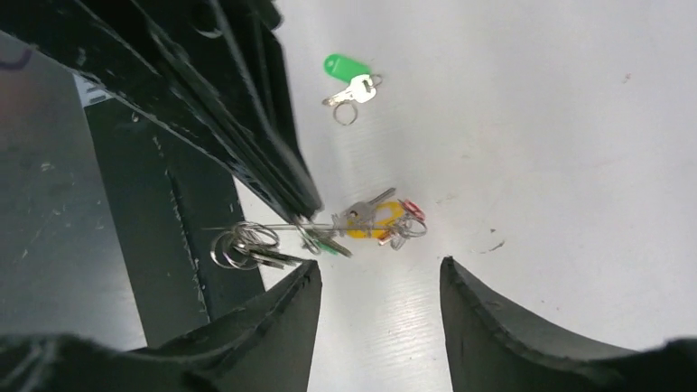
**Question:** Is the green-capped key near (344, 68) inside 0.2m of the manipulator's finger tips? Answer yes or no.
**Answer:** no

